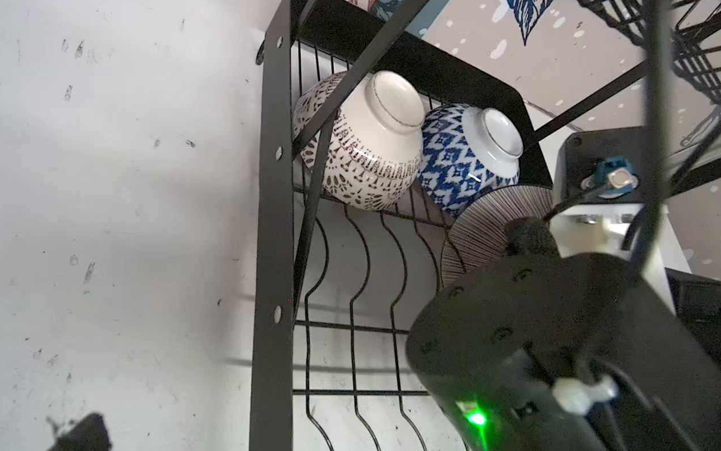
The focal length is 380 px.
distance camera the dotted white bowl at (364, 148)
Use cm. Use a full sentence. Answer: The camera sees the dotted white bowl at (364, 148) at a depth of 27.4 cm.
Could you figure out which of the blue-patterned bowl at (461, 153) and pixel (700, 358) is farther away? Use a full sentence. Answer: Out of the blue-patterned bowl at (461, 153) and pixel (700, 358), the one further from the camera is the blue-patterned bowl at (461, 153).
Based on this photo, what's the distance between the dotted white bowl at (364, 148) and the blue-patterned bowl at (461, 153) in cm? Use a full sentence. Answer: The distance separating the dotted white bowl at (364, 148) and the blue-patterned bowl at (461, 153) is roughly 10.7 cm.
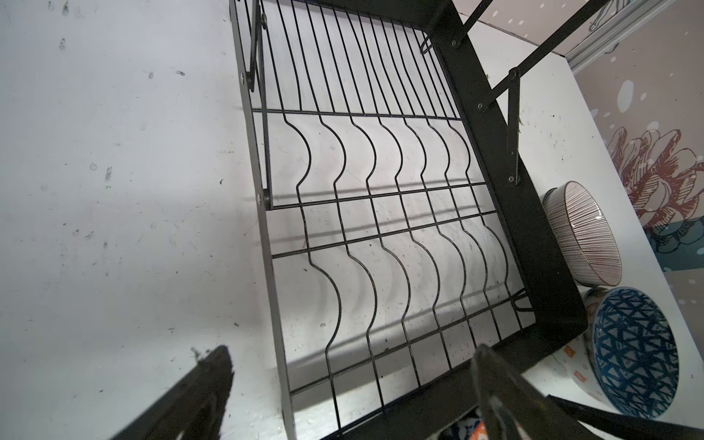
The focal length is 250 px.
distance camera the blue-triangle bowl at (636, 354)
Use cm. Use a full sentence. Answer: The camera sees the blue-triangle bowl at (636, 354) at a depth of 28.2 cm.
Could you figure out which of pixel (484, 388) and pixel (105, 307) is farther away? Use a full sentence. Answer: Out of pixel (484, 388) and pixel (105, 307), the one further from the camera is pixel (105, 307).
Based on this photo, what's the distance between the blue-triangle bowl at (636, 354) and pixel (130, 241) in cm? Use a full sentence. Answer: The distance separating the blue-triangle bowl at (636, 354) and pixel (130, 241) is roughly 51.5 cm.
